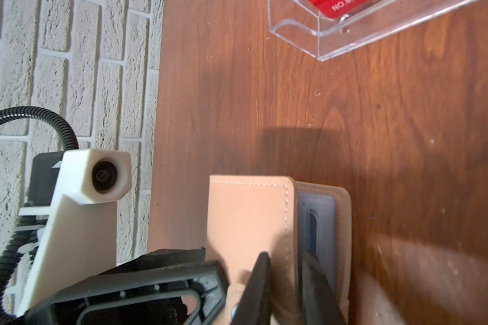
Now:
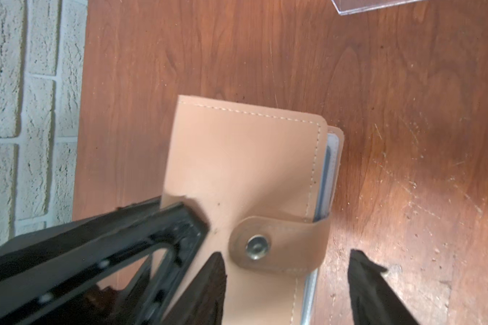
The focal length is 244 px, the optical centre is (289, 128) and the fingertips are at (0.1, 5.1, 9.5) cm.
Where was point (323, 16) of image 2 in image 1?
[302, 65]
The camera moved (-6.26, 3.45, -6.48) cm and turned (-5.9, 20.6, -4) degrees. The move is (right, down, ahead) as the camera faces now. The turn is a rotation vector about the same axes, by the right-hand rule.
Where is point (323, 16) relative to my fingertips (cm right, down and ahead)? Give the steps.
In image 1: (302, 65)
Lens distortion: small
Corrected for the turn = (302, 65) rotated by (5.9, -20.6, 4) degrees = (217, 32)
Disparity in x = 217 - 323 = -106 px
Pixels from centre = 217 - 289 = -72 px
Depth = (focal length × move right - pixels from centre × move ahead) / disparity = (244 × (-6.26) - (-72) × (-6.48)) / (-106) = (-1527.44 - 466.56) / (-106) = -1994 / (-106) = 18.8 cm
Right of the camera ≈ 2.6 cm
Down from the camera ≈ -8.1 cm
From the fingertips = (right, down, depth) - fingertips = (2.6, -8.1, 18.8) - (0.1, 5.1, 9.5) = (2.5, -13.2, 9.3) cm
Is that point where the fingertips would close? no
